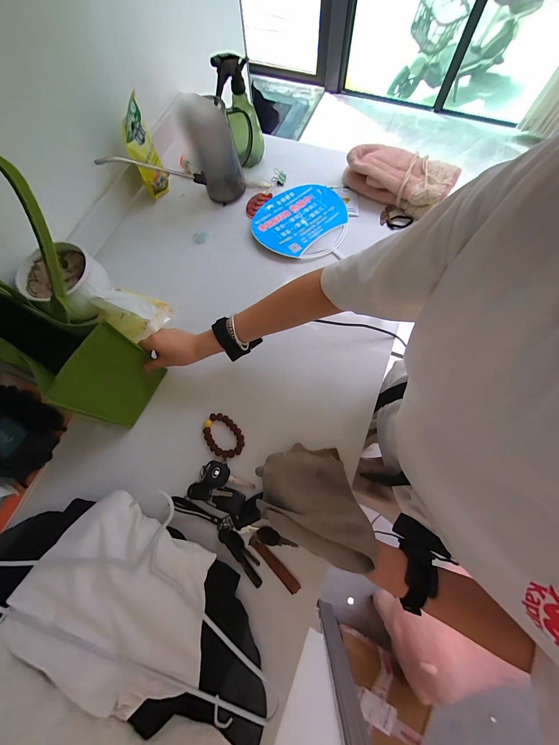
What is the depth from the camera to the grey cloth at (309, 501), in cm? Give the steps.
Edge pixels: (295, 444), (356, 573)
Physical size parallel to the image plane ≈ 20.8 cm
Size in pixels = √((356 - 295)² + (573 - 444)²) = 143 px
Focal length ≈ 280 px
Distance = focal length · physical size / size in pixels = 280 · 20.8 / 143 = 40.7 cm
